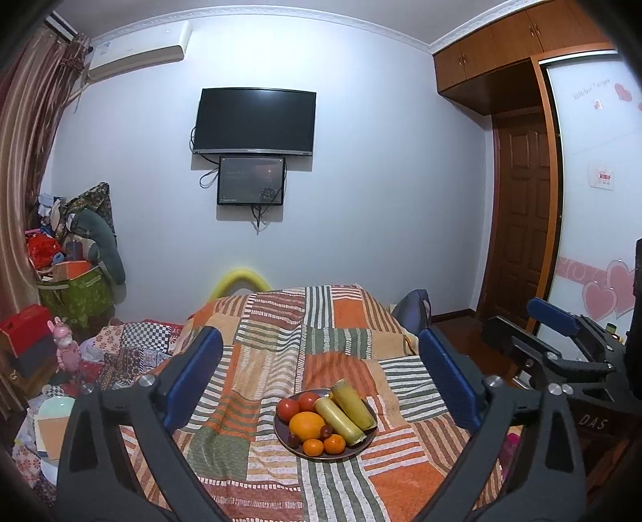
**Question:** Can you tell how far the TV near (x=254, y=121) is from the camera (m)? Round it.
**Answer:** 1.24 m or so.

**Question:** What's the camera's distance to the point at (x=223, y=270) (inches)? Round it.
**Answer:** Its depth is about 57 in.

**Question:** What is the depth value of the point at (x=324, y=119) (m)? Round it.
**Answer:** Roughly 1.40 m from the viewpoint.

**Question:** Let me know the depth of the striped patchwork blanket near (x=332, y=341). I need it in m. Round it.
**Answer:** Looks like 0.68 m.

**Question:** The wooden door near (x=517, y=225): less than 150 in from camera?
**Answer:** yes

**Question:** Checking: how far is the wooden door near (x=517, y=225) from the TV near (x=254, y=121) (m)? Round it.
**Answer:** 2.12 m

